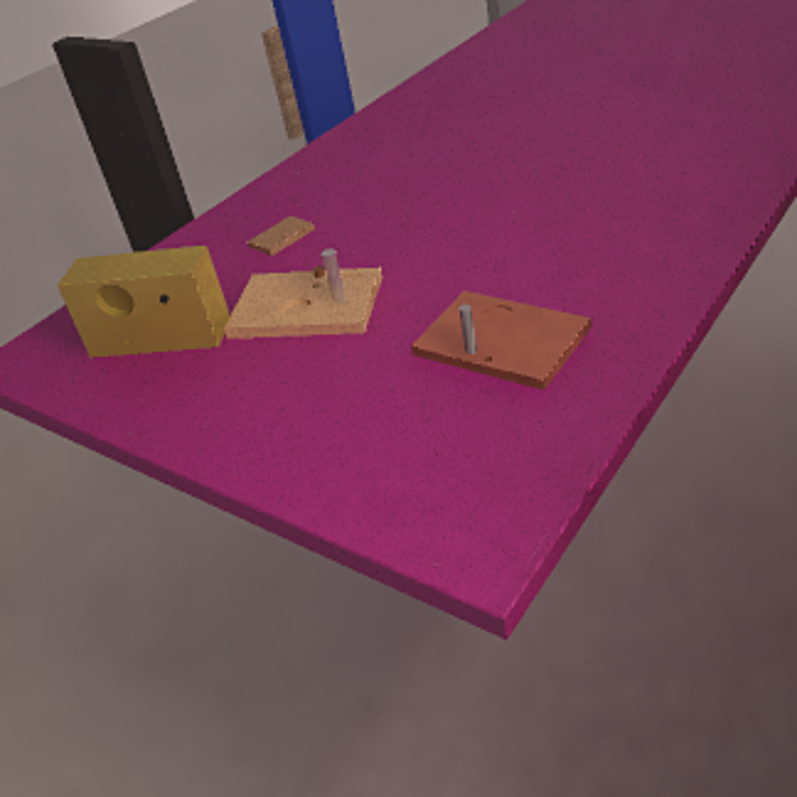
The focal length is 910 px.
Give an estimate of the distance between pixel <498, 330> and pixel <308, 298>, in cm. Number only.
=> 25
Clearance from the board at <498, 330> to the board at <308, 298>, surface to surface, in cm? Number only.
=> 8
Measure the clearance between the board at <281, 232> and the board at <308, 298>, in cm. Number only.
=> 7
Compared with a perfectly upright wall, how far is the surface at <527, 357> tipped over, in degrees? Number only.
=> 90
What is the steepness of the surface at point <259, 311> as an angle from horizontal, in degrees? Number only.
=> 0
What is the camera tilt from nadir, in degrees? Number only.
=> 51
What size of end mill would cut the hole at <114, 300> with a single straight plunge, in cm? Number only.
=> 4
